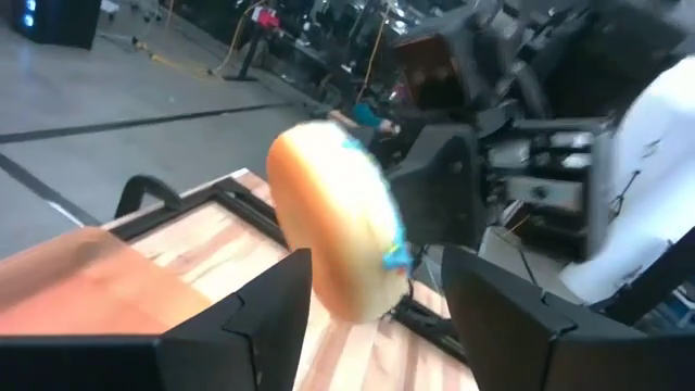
<question>How much distance separates the camera from the donut located at (330, 227) (m)? Digits only.</question>
<answer>0.13</answer>
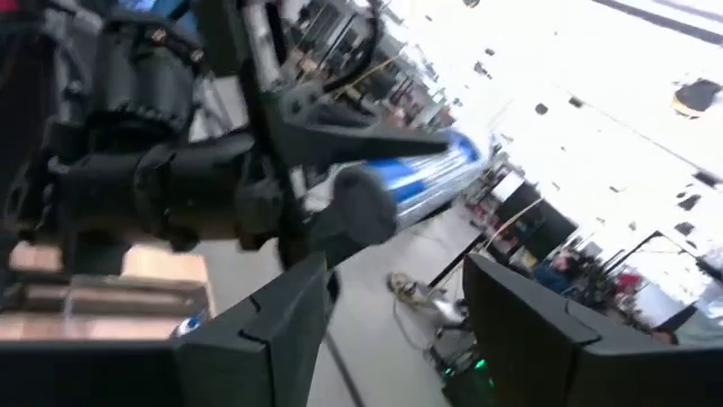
<question>How much distance separates the camera from point (297, 87) (m)? Digits only.</question>
<answer>0.17</answer>
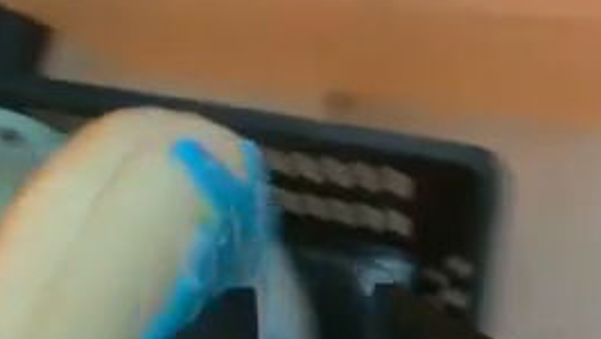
<question>How much distance separates the camera from the black basket located at (414, 206) (m)? Digits only.</question>
<answer>0.16</answer>
